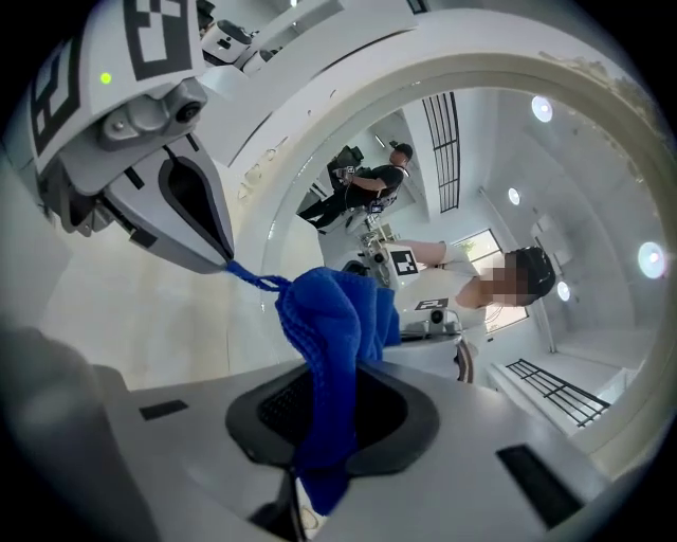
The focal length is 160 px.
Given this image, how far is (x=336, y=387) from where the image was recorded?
7.4 cm

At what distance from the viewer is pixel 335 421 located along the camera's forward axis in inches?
2.69

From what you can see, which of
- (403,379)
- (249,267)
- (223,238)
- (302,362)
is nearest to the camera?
(403,379)

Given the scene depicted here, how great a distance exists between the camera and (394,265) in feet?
0.934

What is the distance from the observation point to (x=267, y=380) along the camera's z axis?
65mm

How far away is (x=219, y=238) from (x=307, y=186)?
19.3cm

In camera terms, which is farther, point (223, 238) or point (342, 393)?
point (223, 238)

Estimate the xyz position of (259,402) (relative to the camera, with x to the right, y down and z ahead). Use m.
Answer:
(-0.029, 0.048, 0.046)

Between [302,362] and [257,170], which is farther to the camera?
[257,170]

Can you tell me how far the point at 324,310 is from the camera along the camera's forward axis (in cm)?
8.9

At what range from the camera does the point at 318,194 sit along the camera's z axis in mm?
1391

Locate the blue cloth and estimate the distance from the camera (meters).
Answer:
[333,318], 0.088 meters

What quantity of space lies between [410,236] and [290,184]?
658.5 cm

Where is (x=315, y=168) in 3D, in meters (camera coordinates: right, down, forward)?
(-0.038, -0.179, 0.240)

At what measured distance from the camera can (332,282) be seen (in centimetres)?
9.7

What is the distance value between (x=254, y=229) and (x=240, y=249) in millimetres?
39

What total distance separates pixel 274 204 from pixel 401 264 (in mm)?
248

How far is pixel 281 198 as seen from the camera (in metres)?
0.238
